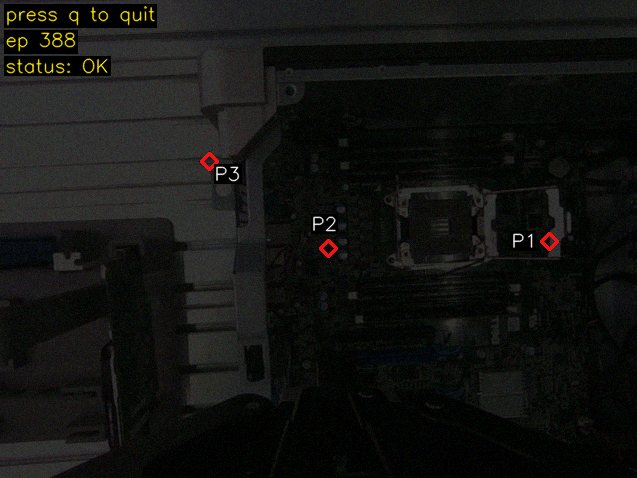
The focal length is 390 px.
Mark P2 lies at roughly 360 mm from the camera.
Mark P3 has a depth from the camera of 374 mm.
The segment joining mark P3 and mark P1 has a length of 310 mm.
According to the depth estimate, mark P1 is 322 mm from the camera.
